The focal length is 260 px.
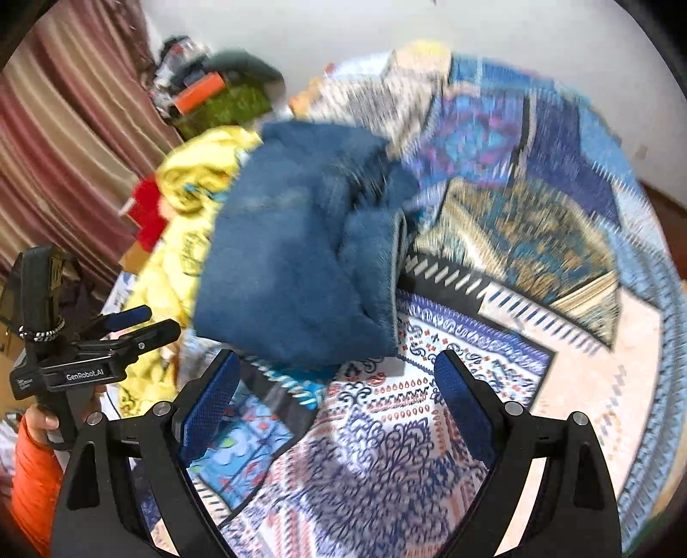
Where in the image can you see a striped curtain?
[65, 150]

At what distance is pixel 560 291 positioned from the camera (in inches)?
5.53

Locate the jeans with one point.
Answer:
[301, 258]

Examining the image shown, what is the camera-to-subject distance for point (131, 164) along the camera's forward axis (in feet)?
3.791

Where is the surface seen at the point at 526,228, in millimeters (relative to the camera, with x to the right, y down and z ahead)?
(153, -44, 168)

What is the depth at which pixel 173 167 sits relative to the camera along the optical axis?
373 mm

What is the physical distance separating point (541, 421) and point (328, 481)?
0.462ft

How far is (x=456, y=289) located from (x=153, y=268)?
0.426 meters

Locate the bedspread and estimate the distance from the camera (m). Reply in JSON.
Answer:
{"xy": [430, 451], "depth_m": 0.133}

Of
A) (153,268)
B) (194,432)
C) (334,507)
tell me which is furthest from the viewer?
(153,268)

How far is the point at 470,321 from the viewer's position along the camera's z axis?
0.163 metres

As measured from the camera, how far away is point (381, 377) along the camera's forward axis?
0.564 feet

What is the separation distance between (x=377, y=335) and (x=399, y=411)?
0.054 metres

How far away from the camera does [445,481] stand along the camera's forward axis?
11.8 cm

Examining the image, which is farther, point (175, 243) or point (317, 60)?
point (317, 60)

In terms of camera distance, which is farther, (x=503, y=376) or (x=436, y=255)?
(x=436, y=255)

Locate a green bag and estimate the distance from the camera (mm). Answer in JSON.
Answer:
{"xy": [223, 103], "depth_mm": 1112}

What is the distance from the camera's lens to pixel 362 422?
0.520ft

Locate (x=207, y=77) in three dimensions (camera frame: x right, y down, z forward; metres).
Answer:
(-0.648, -1.048, 0.919)

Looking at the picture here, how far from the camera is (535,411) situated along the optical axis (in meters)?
0.118

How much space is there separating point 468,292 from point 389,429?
0.355 ft
